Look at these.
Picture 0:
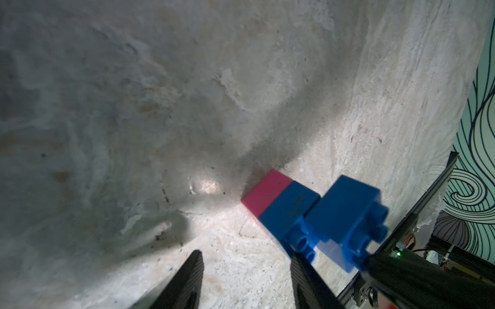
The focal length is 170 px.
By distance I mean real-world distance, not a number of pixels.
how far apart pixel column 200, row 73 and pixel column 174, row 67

1.2cm

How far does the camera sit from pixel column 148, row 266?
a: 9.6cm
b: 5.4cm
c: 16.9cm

a

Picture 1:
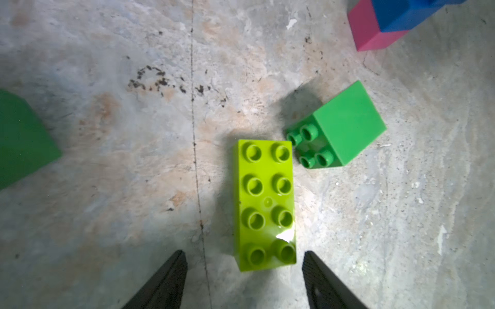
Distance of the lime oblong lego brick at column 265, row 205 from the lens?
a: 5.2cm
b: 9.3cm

b

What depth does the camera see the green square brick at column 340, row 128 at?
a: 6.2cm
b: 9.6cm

b

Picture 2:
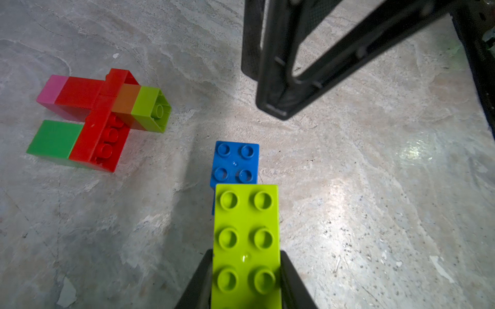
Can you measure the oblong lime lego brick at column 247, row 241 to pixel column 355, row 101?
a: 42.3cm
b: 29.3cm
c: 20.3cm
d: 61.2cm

c

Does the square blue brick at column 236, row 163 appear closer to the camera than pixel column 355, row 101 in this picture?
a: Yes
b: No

a

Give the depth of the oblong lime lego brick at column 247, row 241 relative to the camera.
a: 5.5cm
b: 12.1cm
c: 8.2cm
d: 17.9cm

c

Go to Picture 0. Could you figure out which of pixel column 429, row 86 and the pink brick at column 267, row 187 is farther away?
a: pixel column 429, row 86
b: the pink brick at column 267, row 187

a

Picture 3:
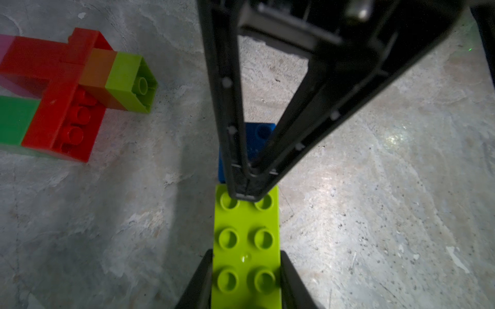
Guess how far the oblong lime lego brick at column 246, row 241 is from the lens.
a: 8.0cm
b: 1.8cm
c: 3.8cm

a

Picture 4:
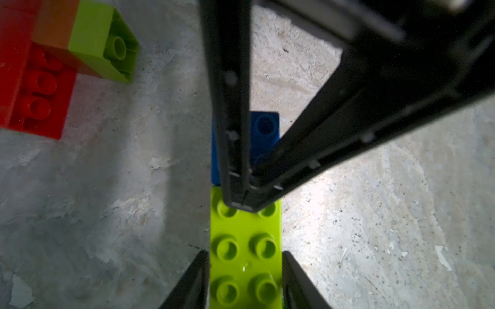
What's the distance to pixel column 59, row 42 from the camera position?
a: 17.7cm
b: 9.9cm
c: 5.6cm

b

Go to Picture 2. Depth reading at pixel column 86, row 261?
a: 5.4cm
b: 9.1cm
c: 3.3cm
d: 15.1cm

d

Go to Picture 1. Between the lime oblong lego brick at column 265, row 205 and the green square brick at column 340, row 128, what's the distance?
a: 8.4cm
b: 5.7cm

b

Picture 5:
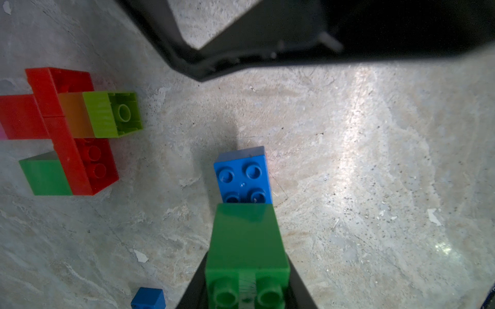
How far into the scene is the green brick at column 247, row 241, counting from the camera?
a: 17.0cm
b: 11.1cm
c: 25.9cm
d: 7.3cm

d

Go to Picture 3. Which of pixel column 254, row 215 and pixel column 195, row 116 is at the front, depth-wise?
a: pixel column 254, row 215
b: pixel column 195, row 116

a

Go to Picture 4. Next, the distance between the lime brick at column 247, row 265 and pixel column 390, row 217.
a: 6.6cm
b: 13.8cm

b

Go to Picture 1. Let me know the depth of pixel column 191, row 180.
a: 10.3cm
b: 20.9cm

a

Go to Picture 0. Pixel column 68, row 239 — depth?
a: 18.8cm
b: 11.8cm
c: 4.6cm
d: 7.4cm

d

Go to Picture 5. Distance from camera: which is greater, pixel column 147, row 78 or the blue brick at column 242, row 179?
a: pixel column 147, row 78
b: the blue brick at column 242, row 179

a

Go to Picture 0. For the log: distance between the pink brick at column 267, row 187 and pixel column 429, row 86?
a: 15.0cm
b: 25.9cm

b

